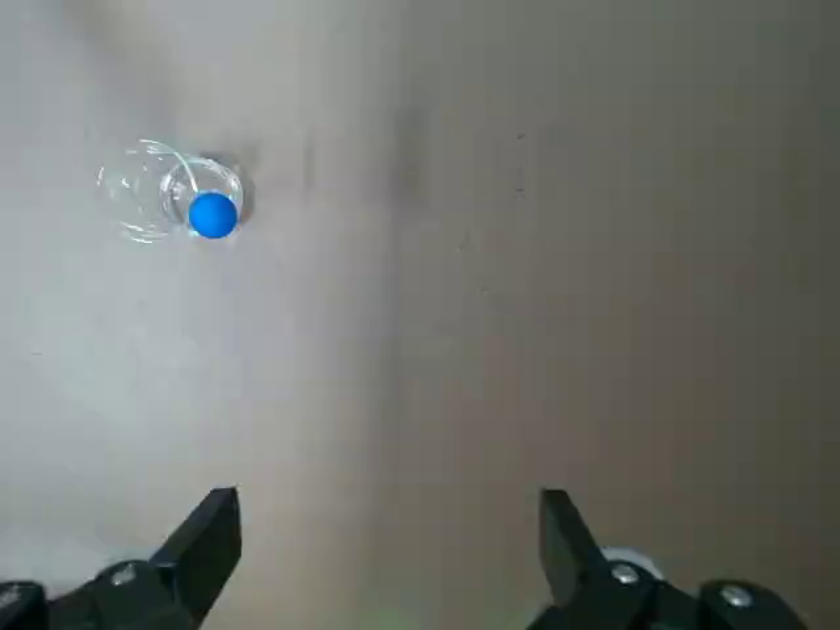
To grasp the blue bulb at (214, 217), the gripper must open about 4.0 centimetres.
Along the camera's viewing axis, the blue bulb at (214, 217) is 44.8 centimetres out.
